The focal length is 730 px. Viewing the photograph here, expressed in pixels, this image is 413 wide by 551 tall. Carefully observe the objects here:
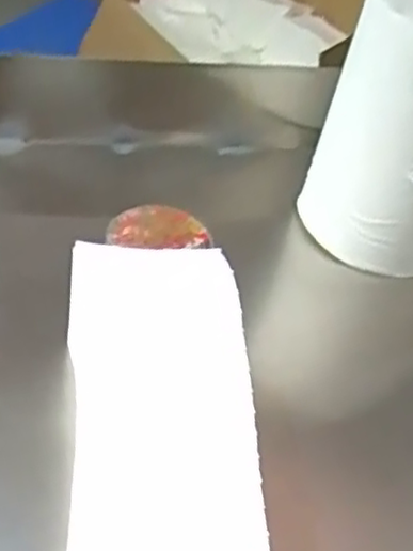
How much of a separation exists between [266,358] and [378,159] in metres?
0.271

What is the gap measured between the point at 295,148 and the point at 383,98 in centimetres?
22.1

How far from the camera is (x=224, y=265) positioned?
1.845 ft

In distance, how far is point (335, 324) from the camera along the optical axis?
32.46 inches

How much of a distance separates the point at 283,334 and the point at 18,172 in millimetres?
358

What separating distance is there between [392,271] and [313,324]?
4.32 inches

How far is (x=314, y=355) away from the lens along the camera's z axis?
849mm

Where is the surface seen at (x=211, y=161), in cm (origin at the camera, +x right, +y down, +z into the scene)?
(0.4, -12.8, 89.6)

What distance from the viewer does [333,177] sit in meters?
0.781

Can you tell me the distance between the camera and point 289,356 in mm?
863

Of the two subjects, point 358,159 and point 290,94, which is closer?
point 358,159

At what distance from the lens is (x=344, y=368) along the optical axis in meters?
0.843

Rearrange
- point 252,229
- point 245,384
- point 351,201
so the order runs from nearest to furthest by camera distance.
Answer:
1. point 245,384
2. point 351,201
3. point 252,229

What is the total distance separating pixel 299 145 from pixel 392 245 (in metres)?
0.217

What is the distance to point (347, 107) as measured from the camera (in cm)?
74.8

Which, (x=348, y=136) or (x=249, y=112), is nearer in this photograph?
(x=348, y=136)

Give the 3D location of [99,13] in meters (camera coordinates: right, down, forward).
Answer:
(-0.322, -0.753, 2.298)

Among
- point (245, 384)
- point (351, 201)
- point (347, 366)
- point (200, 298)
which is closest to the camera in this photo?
point (245, 384)

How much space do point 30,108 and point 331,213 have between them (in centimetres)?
35.6

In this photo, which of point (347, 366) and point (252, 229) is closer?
point (347, 366)

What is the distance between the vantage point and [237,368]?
1.614ft

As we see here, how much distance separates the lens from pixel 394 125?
27.42 inches

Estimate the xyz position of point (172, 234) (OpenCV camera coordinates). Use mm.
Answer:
(-29, -32, 621)
